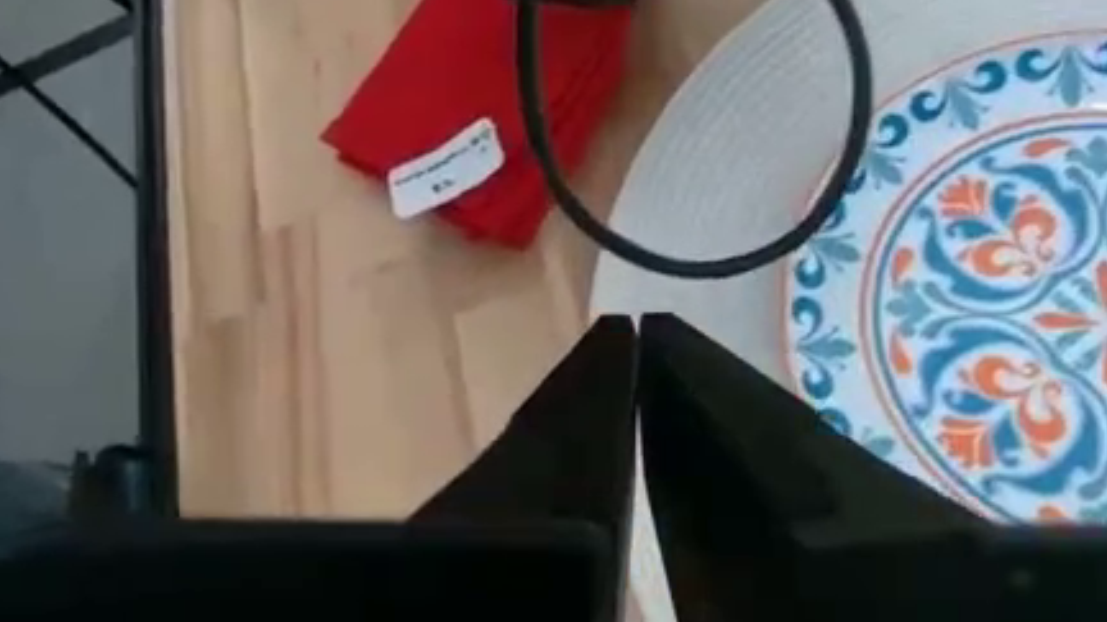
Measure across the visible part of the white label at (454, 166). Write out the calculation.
Actual span ≈ 5.5 cm
Endpoints: (389, 204), (498, 141)
Span in the image = √((498 − 389)² + (204 − 141)²) = 126 px
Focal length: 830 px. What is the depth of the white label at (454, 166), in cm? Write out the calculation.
Depth = focal length × actual span / span in the image = 830 × 5.5 / 126 = 36.2 cm
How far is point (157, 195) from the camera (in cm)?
43.0
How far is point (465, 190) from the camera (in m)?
0.35
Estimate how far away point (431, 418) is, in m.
0.33
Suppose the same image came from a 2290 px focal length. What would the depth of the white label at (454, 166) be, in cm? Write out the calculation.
Depth = focal length × actual span / span in the image = 2290 × 5.5 / 126 = 100.0 cm
